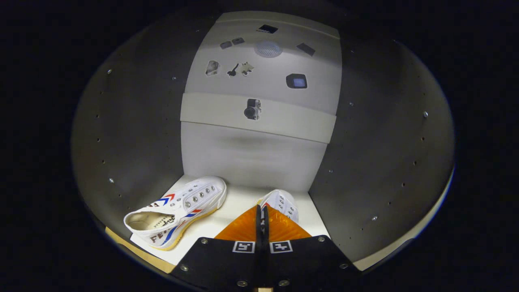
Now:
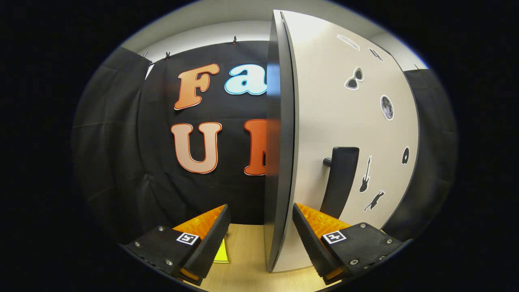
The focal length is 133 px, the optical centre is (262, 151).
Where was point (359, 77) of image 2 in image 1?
moved
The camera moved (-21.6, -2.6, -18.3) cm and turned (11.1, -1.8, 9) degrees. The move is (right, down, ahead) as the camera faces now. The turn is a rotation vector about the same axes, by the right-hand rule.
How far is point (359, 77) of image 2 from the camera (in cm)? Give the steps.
In image 1: it moved, so can't triangulate
Depth ~ 11.3 cm
